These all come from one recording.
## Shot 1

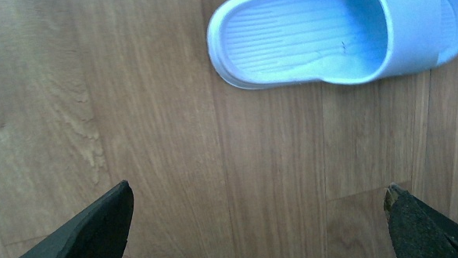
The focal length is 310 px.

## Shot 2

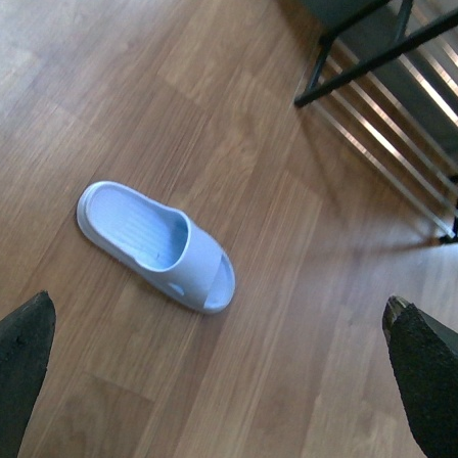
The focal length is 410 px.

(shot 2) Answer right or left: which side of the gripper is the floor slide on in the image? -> Left
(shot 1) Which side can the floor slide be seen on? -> Right
